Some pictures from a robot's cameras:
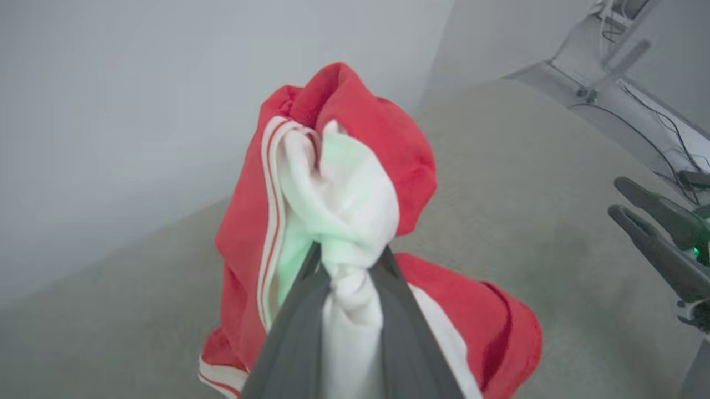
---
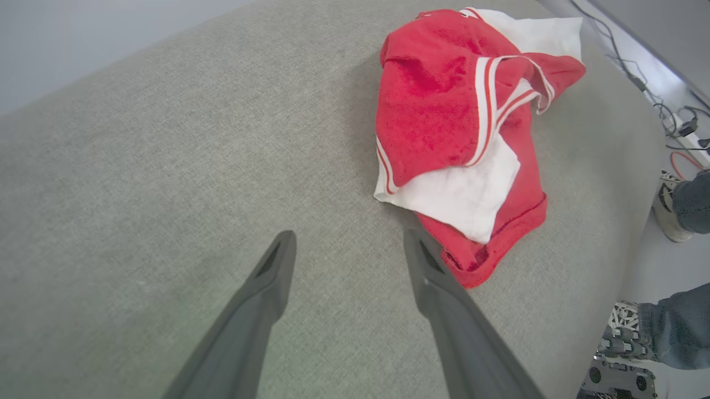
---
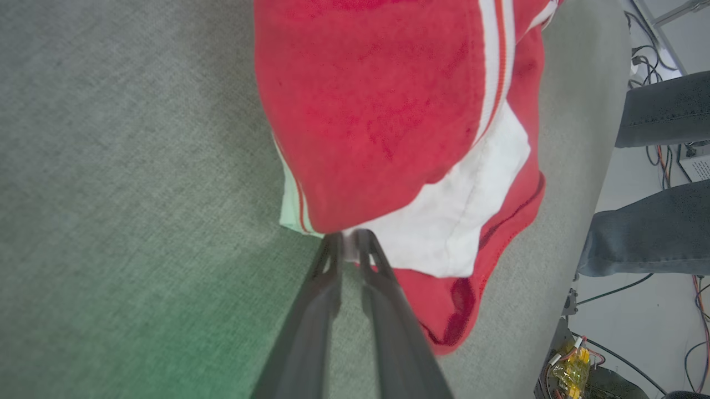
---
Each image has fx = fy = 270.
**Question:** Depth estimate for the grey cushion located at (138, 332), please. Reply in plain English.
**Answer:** Roughly 9.9 centimetres from the viewpoint.

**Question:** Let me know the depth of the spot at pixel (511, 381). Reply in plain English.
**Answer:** That's 18.2 centimetres.

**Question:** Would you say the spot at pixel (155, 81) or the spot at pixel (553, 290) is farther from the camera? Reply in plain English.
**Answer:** Farther: the spot at pixel (553, 290)

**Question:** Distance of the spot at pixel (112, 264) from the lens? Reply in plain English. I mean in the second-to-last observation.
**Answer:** It's 16.2 centimetres away.

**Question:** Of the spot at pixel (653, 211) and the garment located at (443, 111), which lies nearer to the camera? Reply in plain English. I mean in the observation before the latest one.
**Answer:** Going with the garment located at (443, 111).

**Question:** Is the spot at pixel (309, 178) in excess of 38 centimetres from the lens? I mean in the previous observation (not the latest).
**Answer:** No.

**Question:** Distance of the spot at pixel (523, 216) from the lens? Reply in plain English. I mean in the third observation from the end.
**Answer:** It's roughly 36.6 centimetres from the lens.

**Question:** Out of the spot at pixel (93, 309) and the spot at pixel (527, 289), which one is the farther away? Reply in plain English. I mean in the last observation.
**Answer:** Farther: the spot at pixel (527, 289)

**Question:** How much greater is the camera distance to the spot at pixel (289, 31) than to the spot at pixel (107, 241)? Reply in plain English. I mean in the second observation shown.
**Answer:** Estimated 10.4 centimetres.

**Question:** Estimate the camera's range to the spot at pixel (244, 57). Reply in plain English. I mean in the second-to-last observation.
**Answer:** The depth is 24.7 centimetres.

